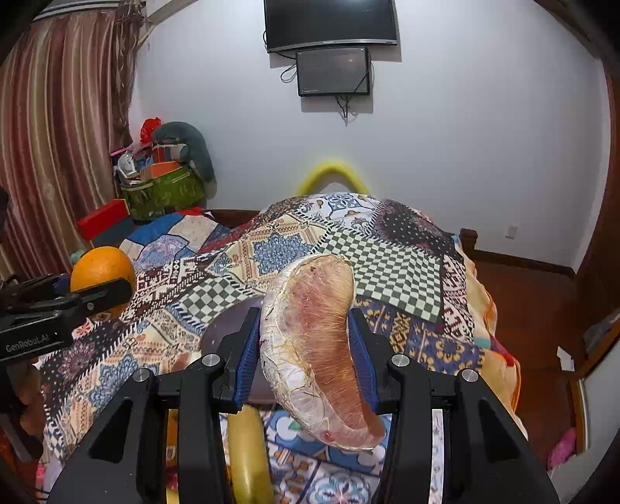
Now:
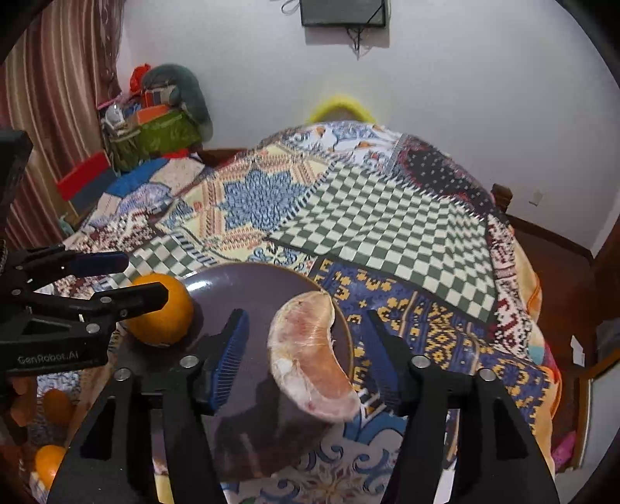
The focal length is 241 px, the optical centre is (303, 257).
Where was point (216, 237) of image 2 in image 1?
[254, 279]
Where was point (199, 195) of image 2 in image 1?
[236, 250]
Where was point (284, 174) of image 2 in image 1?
[295, 236]
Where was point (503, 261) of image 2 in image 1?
[454, 285]
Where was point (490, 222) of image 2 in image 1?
[445, 260]
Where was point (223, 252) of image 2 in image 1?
[261, 289]
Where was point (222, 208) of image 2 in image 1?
[255, 260]
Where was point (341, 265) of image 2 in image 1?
hidden
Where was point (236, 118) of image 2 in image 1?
[239, 178]
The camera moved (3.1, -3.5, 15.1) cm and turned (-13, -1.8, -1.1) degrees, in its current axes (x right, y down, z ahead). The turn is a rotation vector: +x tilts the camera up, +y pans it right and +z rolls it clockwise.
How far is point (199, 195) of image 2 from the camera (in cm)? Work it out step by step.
Same point in image 1: (236, 250)
Lens distortion: too large to triangulate
Estimated depth ≈ 32.3 cm
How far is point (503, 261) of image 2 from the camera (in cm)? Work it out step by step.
Same point in image 1: (454, 285)
Lens distortion: too large to triangulate
Estimated depth ≈ 25.2 cm
